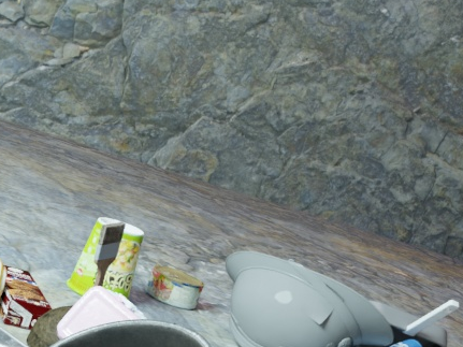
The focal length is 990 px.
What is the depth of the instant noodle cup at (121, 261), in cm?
142.7
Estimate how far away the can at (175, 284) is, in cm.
155.2
